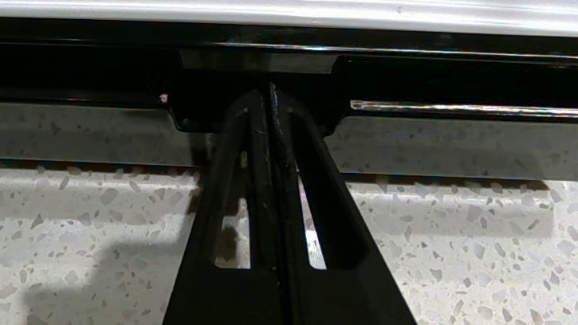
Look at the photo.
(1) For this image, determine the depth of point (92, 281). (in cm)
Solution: about 15.9 centimetres
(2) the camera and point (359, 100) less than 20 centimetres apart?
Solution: yes
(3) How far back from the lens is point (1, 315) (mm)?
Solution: about 152 millimetres
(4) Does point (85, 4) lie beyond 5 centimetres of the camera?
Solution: yes
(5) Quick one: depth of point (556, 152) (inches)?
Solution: about 6.1 inches
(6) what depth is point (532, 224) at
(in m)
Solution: about 0.185 metres
